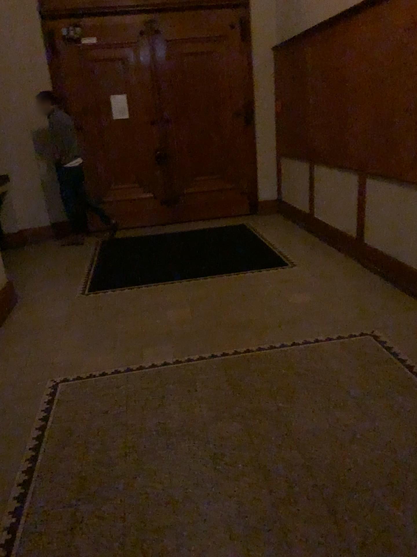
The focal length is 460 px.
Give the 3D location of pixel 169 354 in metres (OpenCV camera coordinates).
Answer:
(-0.26, 0.55, 3.09)

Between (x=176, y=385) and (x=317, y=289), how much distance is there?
1731 mm

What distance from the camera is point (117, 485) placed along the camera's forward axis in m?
2.01

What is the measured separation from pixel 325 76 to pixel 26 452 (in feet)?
14.0

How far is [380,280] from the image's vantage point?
4.01 m

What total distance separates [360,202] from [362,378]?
215 centimetres

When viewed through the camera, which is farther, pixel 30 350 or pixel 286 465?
pixel 30 350

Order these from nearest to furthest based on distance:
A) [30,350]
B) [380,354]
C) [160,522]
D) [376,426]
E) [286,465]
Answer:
1. [160,522]
2. [286,465]
3. [376,426]
4. [380,354]
5. [30,350]

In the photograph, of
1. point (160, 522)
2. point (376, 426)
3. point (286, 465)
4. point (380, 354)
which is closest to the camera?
point (160, 522)

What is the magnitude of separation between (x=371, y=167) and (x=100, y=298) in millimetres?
2651

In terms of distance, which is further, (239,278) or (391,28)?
(239,278)

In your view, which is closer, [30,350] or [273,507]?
[273,507]

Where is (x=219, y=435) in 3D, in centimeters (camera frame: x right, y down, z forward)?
(6, 80, 226)

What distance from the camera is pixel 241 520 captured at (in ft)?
5.85

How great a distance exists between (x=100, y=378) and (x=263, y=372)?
101 centimetres

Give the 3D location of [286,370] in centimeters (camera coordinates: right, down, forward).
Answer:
(48, 59, 277)

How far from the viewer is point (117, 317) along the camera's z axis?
3.73m

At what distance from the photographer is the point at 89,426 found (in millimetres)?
2412

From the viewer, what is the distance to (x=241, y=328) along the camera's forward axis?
3.36m

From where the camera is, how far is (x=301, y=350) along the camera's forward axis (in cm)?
298

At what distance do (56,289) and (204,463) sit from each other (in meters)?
2.86

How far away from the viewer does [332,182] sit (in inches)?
190

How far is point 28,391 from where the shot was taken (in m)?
2.78
